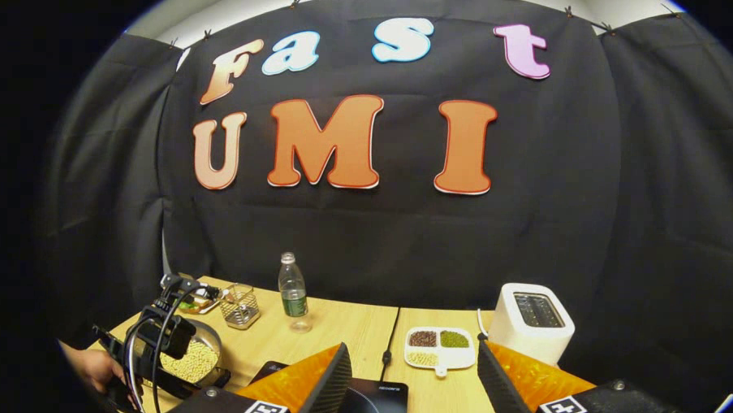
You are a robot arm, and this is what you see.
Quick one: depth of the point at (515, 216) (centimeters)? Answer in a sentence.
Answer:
The camera sees the point at (515, 216) at a depth of 57.8 centimeters.
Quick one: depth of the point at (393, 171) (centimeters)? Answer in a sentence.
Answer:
The camera sees the point at (393, 171) at a depth of 62.6 centimeters.
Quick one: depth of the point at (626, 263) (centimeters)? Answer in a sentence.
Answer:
The camera sees the point at (626, 263) at a depth of 43.9 centimeters.
